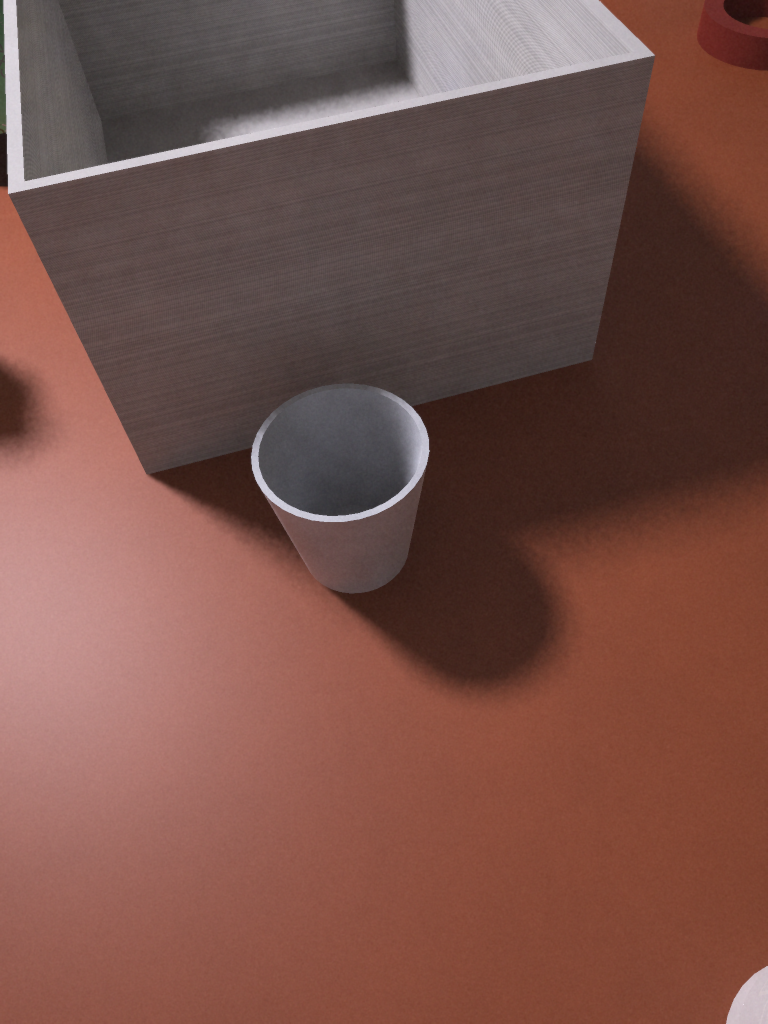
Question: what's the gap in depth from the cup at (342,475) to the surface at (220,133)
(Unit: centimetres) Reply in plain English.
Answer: My estimate is 22.9 cm.

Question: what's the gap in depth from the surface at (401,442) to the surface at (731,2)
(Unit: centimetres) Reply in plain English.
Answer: My estimate is 30.5 cm.

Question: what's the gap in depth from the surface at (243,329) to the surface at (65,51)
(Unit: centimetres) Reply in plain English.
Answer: My estimate is 15.8 cm.

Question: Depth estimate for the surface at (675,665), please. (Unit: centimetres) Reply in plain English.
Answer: Roughly 35.6 cm.

